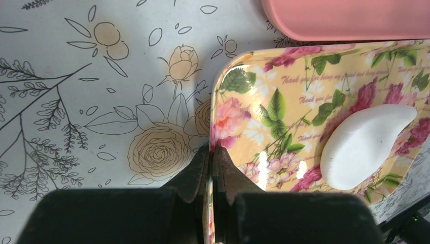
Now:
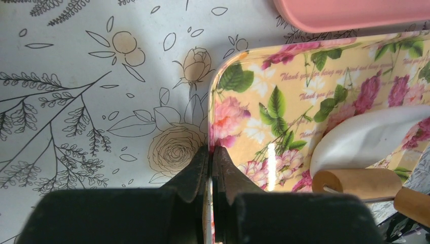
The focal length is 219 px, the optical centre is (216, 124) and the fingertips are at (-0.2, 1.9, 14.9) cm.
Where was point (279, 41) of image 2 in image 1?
[269, 45]
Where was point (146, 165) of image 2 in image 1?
[125, 166]
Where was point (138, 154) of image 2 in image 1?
[117, 153]
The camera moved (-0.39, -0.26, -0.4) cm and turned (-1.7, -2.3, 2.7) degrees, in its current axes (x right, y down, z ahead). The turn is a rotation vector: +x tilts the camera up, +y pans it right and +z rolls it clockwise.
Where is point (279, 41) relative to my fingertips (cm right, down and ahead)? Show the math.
In image 1: (269, 45)
Lens distortion: small
With the camera's turn undone = (269, 45) rotated by (1.7, 2.3, -2.7) degrees = (275, 34)
Parallax in y = 34 - 41 = -7 px, too small to triangulate
Depth by eye ≈ 13.6 cm
Right of the camera = (x - centre x) · depth / focal length = (279 - 216) · 13.6 / 219 = 3.9 cm
Down from the camera = (y - centre y) · depth / focal length = (41 - 124) · 13.6 / 219 = -5.2 cm
From the fingertips = (right, down, depth) - fingertips = (3.9, -5.2, 13.6) - (-0.2, 1.9, 14.9) = (4.1, -7.1, -1.3) cm
Between the fingers? no
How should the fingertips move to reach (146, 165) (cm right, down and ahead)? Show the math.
In image 1: (125, 166)
Lens distortion: small
With the camera's turn undone = (125, 166) rotated by (1.7, 2.3, -2.7) degrees = (137, 163)
Parallax in x = 137 - 146 = -9 px, too small to triangulate
Depth by eye ≈ 13.8 cm
Right of the camera = (x - centre x) · depth / focal length = (146 - 216) · 13.8 / 219 = -4.4 cm
Down from the camera = (y - centre y) · depth / focal length = (165 - 124) · 13.8 / 219 = 2.6 cm
From the fingertips = (right, down, depth) - fingertips = (-4.4, 2.6, 13.8) - (-0.2, 1.9, 14.9) = (-4.2, 0.7, -1.1) cm
Between the fingers? maybe
